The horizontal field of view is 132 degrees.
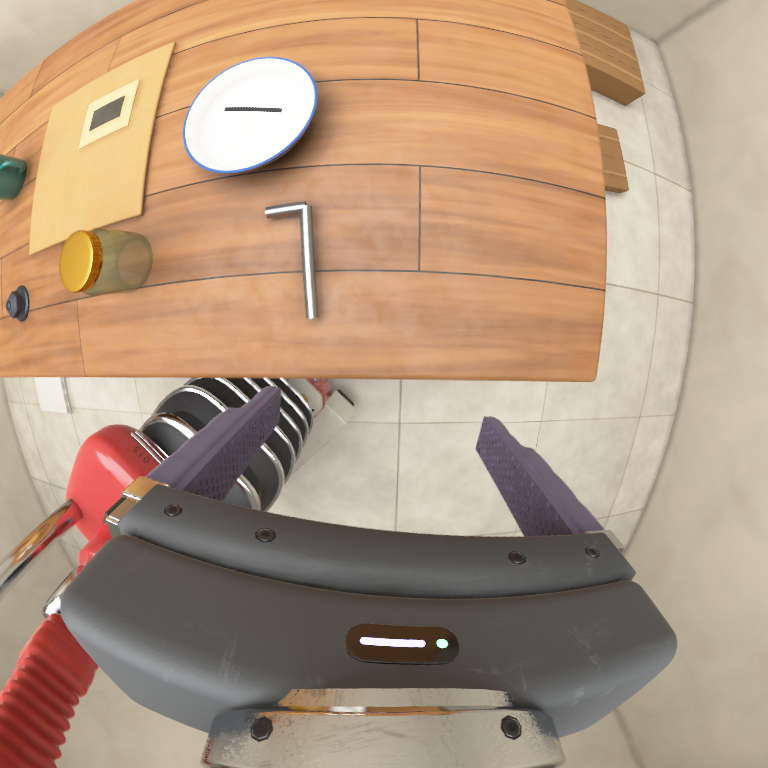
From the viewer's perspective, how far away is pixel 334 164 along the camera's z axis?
0.351 metres

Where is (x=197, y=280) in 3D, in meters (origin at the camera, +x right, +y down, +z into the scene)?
(-0.252, -0.140, 0.388)

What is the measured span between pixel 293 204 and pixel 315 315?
142mm

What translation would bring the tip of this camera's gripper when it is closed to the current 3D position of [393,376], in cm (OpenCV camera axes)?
(1.4, -3.2, 22.1)

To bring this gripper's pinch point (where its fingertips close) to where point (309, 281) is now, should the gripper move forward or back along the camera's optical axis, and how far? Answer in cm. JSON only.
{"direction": "forward", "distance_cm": 17.1}

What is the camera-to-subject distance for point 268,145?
33.2 centimetres

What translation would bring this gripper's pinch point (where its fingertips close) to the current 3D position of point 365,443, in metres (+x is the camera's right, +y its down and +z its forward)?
(-0.072, 0.213, 1.100)

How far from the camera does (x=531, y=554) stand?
0.227 ft

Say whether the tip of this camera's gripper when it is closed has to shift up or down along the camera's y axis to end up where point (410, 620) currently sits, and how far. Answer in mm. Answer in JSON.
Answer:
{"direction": "down", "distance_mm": 19}

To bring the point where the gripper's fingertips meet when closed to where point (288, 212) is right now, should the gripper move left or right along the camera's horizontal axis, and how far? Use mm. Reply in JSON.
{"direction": "left", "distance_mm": 114}

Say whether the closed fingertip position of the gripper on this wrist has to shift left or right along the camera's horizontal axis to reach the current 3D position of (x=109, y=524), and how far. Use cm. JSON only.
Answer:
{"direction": "left", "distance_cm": 7.5}

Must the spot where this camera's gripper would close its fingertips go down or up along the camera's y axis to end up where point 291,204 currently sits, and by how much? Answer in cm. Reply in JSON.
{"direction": "up", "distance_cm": 24.0}

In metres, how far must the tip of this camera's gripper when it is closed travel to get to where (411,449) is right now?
1.140

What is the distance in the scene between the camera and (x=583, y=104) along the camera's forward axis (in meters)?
0.313

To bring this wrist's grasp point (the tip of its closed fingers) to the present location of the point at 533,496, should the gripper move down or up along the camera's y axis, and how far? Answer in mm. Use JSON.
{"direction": "down", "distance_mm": 25}

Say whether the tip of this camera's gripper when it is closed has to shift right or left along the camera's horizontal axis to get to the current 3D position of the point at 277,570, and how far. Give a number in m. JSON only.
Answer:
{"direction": "left", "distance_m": 0.019}

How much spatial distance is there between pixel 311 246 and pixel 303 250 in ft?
0.035

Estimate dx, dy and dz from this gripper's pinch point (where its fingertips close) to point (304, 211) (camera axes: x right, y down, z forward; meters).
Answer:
(-0.093, -0.229, 0.147)

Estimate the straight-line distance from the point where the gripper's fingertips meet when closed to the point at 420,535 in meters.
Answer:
0.134
